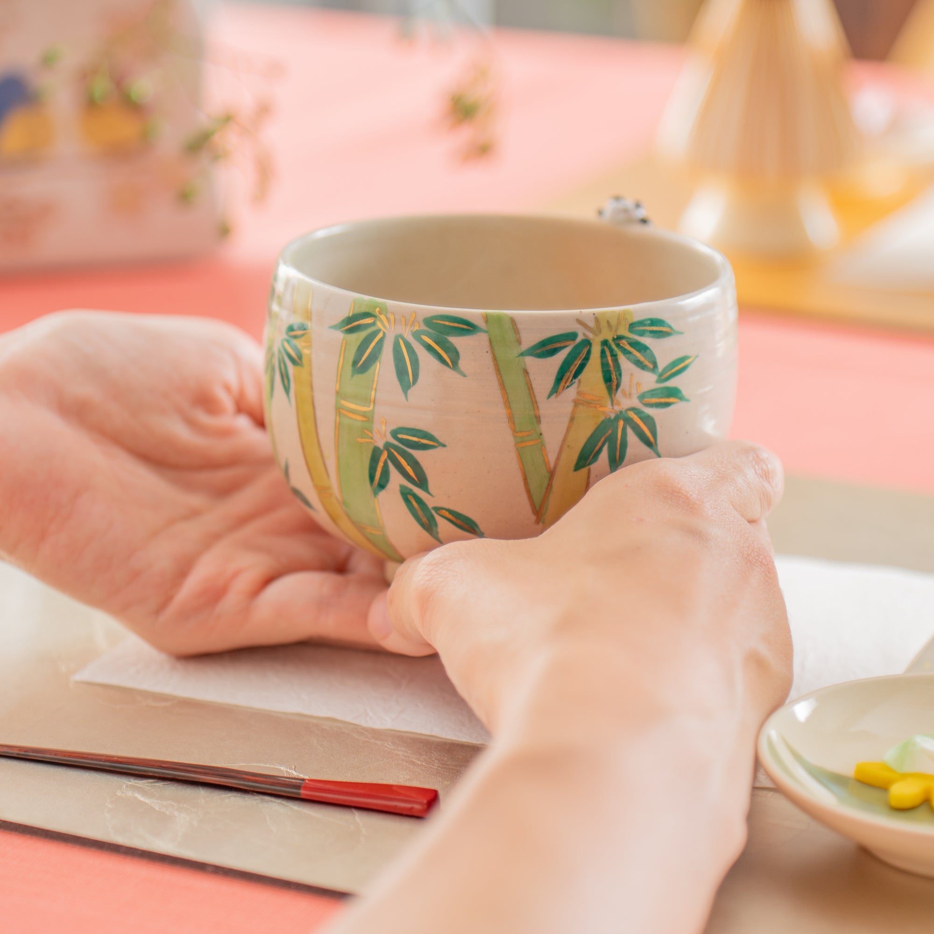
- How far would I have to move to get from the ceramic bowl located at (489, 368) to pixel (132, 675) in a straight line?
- 132 mm
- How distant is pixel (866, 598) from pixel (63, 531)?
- 229 mm
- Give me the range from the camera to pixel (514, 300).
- 519 mm
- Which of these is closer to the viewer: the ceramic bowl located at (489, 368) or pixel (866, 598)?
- The ceramic bowl located at (489, 368)
